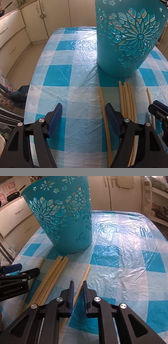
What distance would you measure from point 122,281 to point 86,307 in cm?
7.8

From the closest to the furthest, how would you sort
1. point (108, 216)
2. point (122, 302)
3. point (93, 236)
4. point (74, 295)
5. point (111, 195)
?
point (122, 302), point (74, 295), point (93, 236), point (108, 216), point (111, 195)

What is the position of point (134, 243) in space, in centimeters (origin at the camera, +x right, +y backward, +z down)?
(12.0, -16.9, -4.0)

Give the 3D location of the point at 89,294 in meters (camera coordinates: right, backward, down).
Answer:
(0.007, -0.087, 0.039)

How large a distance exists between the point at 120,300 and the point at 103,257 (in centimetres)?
8.7

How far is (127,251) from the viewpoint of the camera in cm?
15.7

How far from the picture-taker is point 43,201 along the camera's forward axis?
8.4cm

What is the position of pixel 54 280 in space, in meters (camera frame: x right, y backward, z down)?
(-0.052, -0.139, 0.036)

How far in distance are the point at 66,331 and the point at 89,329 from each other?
0.032 meters

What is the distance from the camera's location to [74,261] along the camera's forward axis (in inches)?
6.49

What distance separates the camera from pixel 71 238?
0.147m

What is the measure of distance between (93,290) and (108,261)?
73 mm

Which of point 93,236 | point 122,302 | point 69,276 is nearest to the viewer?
point 122,302

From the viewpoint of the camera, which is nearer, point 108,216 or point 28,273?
point 28,273

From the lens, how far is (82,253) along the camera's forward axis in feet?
0.574

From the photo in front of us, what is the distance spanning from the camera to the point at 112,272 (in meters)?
0.134

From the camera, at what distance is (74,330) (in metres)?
0.082

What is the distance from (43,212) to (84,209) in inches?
2.62

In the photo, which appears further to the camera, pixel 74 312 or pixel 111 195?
pixel 111 195

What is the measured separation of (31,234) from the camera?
1.074 metres

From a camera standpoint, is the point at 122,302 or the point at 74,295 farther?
the point at 74,295

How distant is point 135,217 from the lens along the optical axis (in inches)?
9.88

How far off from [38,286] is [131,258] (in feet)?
0.620
